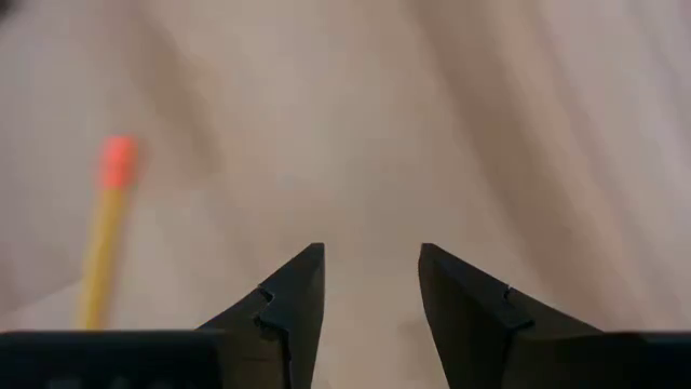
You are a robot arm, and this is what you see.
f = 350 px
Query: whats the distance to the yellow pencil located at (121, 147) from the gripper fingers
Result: 13.9 cm.
